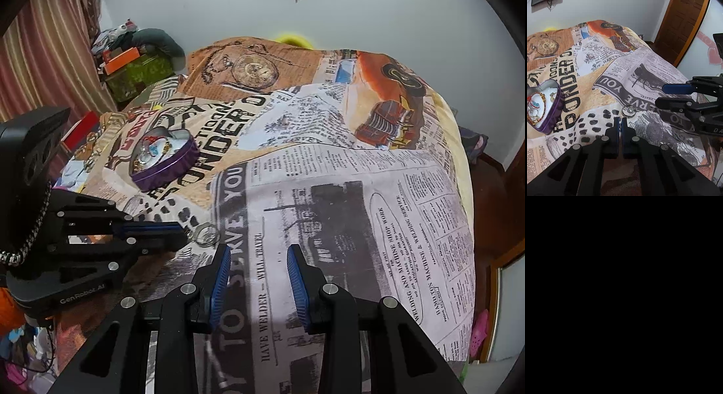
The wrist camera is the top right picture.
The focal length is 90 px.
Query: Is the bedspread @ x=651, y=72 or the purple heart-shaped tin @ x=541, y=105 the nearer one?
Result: The purple heart-shaped tin.
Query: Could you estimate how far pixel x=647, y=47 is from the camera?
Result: 38.5 centimetres.
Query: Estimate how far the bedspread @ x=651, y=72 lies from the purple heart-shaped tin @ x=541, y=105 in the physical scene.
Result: 26.5 centimetres.
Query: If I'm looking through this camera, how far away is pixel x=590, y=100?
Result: 13.8 centimetres.
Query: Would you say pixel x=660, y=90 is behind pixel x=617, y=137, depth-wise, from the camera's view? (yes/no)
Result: Yes.
